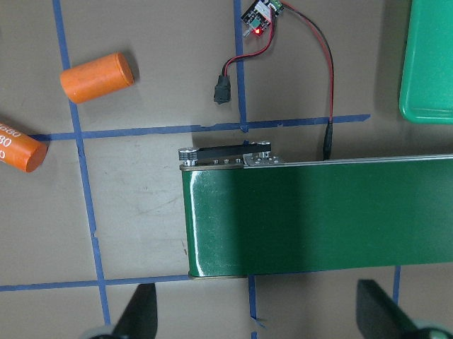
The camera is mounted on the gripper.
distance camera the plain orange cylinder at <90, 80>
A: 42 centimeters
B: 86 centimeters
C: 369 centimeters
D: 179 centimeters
A
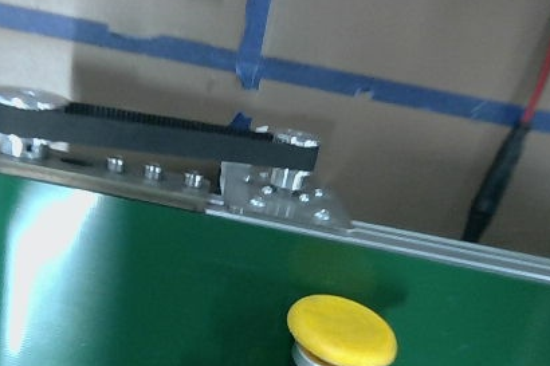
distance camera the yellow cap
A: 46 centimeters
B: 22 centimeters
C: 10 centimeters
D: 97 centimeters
B
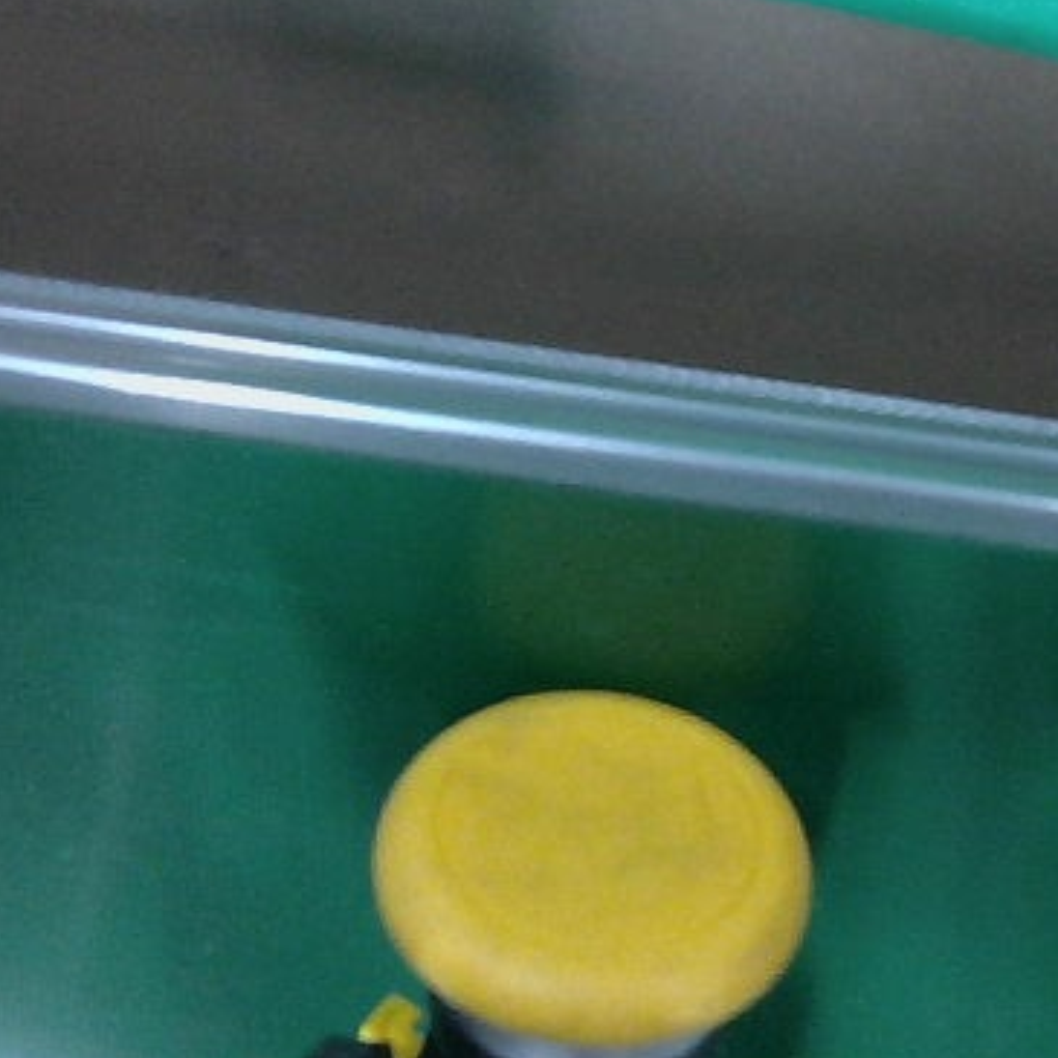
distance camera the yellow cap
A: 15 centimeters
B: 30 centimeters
A
